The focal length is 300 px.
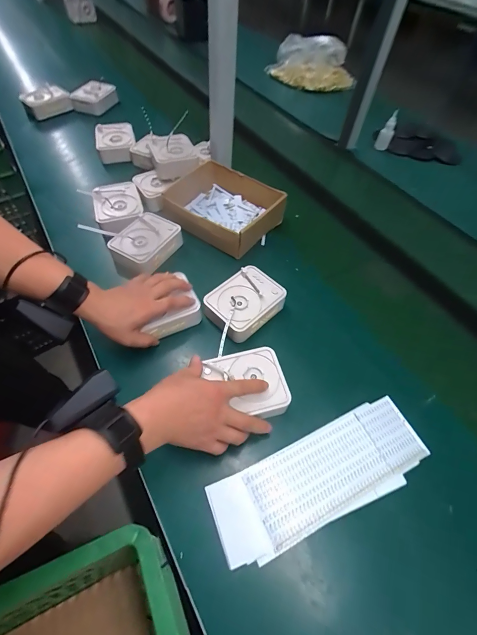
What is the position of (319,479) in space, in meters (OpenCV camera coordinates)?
(0.108, 0.217, 0.407)

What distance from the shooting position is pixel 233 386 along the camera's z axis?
0.397m

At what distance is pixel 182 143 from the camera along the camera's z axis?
70.6 cm

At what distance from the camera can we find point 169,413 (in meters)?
0.346

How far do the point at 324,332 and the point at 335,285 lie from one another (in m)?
0.096

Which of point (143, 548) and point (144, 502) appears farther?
point (144, 502)

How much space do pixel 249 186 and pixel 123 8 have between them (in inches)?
76.73

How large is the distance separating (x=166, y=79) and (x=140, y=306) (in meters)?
1.110

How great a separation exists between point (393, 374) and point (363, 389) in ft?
0.195

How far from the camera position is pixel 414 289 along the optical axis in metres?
0.604

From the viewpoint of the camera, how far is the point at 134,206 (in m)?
0.661

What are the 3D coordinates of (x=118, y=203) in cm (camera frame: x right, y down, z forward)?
(-25.7, -24.4, 65.4)

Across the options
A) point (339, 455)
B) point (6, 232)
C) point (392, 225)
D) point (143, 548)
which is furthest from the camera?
point (392, 225)

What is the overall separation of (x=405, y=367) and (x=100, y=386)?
1.560 feet

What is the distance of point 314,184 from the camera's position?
32.00 inches

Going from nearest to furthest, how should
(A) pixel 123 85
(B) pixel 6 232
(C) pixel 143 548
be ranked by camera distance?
1. (C) pixel 143 548
2. (B) pixel 6 232
3. (A) pixel 123 85

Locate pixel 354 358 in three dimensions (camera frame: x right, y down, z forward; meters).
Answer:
(0.208, 0.074, 0.548)

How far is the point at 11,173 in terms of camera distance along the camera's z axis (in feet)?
2.603

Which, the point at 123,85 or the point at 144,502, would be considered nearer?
the point at 144,502

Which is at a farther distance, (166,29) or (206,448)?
(166,29)

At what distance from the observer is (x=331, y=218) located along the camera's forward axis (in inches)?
30.18

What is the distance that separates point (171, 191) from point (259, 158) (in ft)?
0.990

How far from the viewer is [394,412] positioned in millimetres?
463
